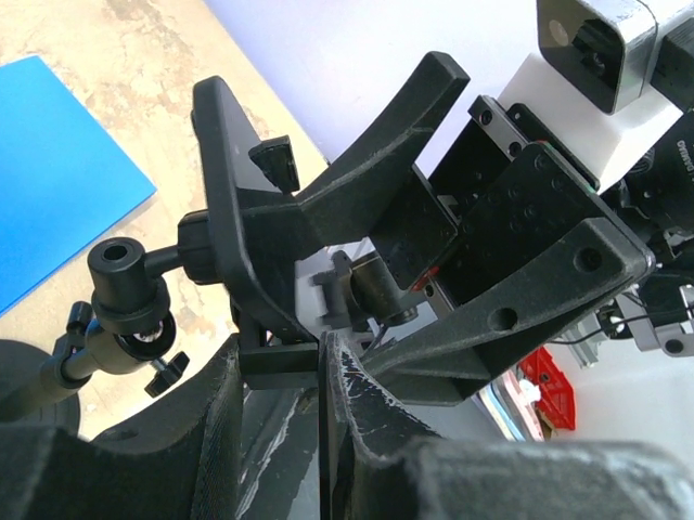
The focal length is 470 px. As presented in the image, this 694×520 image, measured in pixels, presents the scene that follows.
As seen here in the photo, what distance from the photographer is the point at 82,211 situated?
1.317 feet

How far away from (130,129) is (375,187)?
379 mm

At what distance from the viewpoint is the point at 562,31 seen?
15.9 centimetres

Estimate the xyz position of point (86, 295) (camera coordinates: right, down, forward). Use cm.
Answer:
(-22.4, 3.0, 38.3)

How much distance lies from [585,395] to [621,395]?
0.196 m

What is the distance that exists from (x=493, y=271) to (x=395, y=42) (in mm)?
589

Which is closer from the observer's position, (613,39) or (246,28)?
(613,39)

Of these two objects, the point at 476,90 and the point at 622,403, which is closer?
the point at 476,90

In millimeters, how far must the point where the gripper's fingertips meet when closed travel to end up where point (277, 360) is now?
17

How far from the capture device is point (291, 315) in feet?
0.452

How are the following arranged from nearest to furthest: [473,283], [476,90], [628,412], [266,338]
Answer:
[266,338]
[473,283]
[476,90]
[628,412]

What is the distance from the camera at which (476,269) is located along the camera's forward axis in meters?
0.209

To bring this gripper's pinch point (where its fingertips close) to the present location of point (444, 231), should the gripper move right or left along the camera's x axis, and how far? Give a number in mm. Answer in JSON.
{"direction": "right", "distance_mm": 61}

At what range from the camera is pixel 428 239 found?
220 mm

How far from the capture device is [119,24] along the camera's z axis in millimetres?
532

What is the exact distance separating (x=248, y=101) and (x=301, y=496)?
52.1 cm

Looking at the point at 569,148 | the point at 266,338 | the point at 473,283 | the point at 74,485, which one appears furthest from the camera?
the point at 473,283

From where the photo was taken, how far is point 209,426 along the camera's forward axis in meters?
0.079

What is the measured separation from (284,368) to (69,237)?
341mm

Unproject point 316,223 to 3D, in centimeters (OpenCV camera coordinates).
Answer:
(-1.5, -1.7, 21.7)

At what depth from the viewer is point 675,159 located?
205mm

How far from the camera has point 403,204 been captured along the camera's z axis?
9.09 inches

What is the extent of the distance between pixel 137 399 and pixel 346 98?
1.839ft

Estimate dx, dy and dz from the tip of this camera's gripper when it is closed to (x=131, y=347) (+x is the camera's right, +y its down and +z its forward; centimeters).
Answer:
(-6.6, 0.7, 2.7)

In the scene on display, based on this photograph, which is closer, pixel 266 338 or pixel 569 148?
pixel 266 338

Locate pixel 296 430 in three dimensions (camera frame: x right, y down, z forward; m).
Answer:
(-0.055, 0.183, 0.493)

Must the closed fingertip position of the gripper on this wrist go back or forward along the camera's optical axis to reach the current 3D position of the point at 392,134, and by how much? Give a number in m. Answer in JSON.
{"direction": "forward", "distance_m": 0.053}
